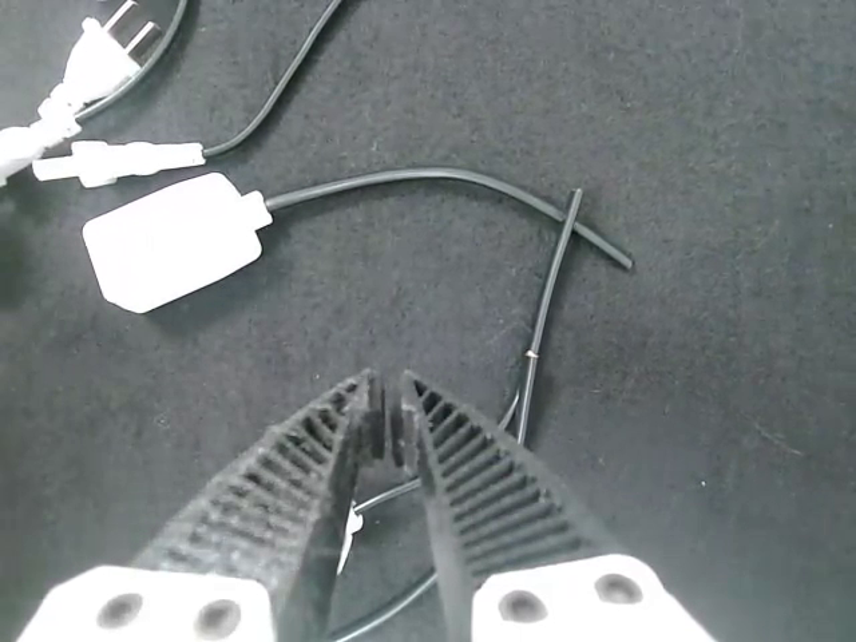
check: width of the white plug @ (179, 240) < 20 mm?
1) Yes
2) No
2
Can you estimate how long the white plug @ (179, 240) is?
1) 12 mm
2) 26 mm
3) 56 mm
3
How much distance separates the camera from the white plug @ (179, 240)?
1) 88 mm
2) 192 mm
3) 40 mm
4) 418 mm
2
